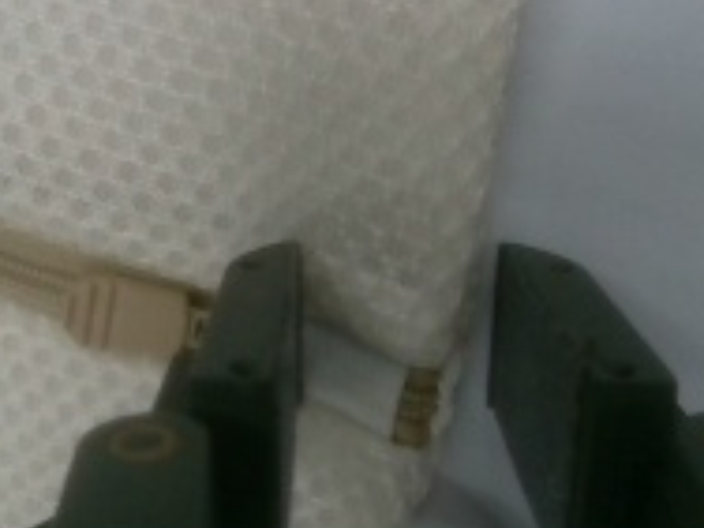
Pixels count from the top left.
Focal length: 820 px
checking depth order, the spot at pixel (207, 451) or the spot at pixel (395, 514) nearer the camera? Reply in plain English.
=> The spot at pixel (207, 451) is closer to the camera.
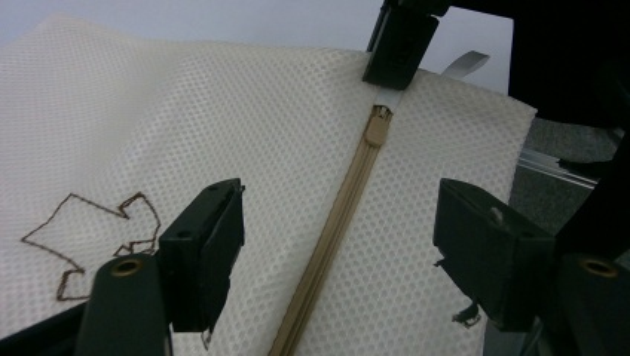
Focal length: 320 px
checking depth order, the spot at pixel (46, 68) or the spot at pixel (207, 20) nearer the camera? Reply in plain English.
=> The spot at pixel (46, 68) is closer to the camera.
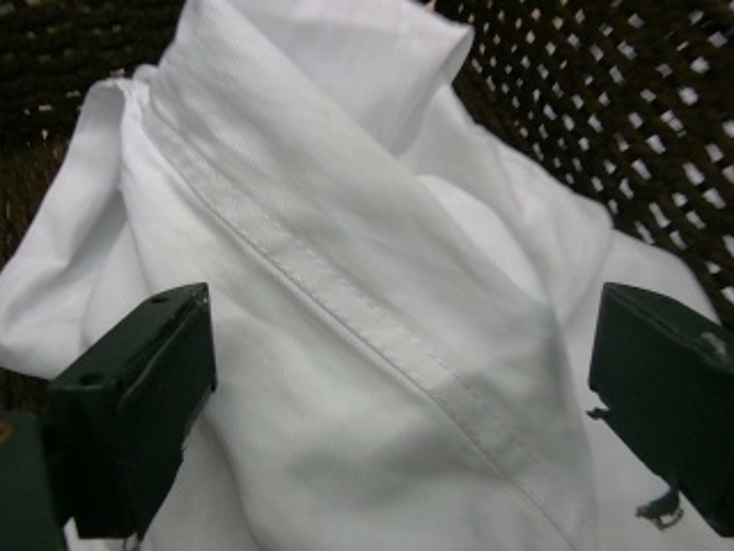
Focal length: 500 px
checking depth order, the spot at pixel (58, 42) or the spot at pixel (76, 258) nearer the camera? Reply in plain English.
=> The spot at pixel (76, 258) is closer to the camera.
